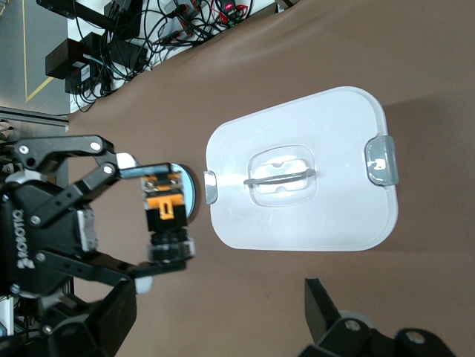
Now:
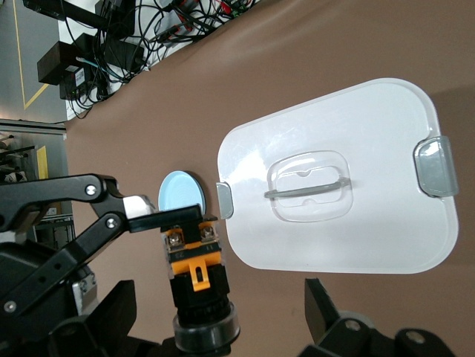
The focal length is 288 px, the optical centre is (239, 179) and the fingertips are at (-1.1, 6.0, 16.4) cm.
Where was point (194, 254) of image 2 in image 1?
[164, 194]
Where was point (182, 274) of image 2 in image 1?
[154, 208]
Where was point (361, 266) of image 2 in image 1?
[320, 244]
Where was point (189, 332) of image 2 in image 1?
[157, 248]
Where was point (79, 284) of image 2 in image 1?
[82, 212]
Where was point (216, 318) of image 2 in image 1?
[177, 240]
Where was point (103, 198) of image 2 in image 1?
[103, 153]
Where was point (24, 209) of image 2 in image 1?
[48, 157]
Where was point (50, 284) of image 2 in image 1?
[63, 206]
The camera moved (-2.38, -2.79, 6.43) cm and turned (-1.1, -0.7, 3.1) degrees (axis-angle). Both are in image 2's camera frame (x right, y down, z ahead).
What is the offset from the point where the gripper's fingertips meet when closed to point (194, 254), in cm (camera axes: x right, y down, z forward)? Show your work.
Same point in image 1: (164, 194)
Lens distortion: small
Corrected for the turn = (164, 194) rotated by (1.1, 0.7, -3.1) degrees = (169, 192)
Shift in y = 192 - 254 = -62 px
Pixels from centre = 192 - 179 = 13 px
Depth = (focal length * move down - pixels from centre * move ahead) / shift = (288 * (-2.79) - 13 * 6.43) / (-62) = (-803.52 - 83.59) / (-62) = -887.11 / (-62) = 14.3 cm
Right of the camera = (x - centre x) * depth / focal length = (194 - 239) * 14.3 / 288 = -2.2 cm
Down from the camera = (y - centre y) * depth / focal length = (254 - 179) * 14.3 / 288 = 3.7 cm
Offset = (right, down, depth) - fingertips = (-2.2, 3.7, 14.3) - (-1.1, 6.0, 16.4) = (-1.1, -2.3, -2.1) cm
Between the fingers? no
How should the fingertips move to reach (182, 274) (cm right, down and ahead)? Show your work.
Same point in image 1: (154, 208)
Lens distortion: small
Corrected for the turn = (154, 208) rotated by (1.1, 0.7, -3.1) degrees = (159, 207)
Shift in y = 207 - 274 = -67 px
Pixels from centre = 207 - 179 = 28 px
Depth = (focal length * move down - pixels from centre * move ahead) / shift = (288 * (-2.79) - 28 * 6.43) / (-67) = (-803.52 - 180.04) / (-67) = -983.56 / (-67) = 14.7 cm
Right of the camera = (x - centre x) * depth / focal length = (182 - 239) * 14.7 / 288 = -2.9 cm
Down from the camera = (y - centre y) * depth / focal length = (274 - 179) * 14.7 / 288 = 4.8 cm
Offset = (right, down, depth) - fingertips = (-2.9, 4.8, 14.7) - (-1.1, 6.0, 16.4) = (-1.8, -1.2, -1.7) cm
Between the fingers? maybe
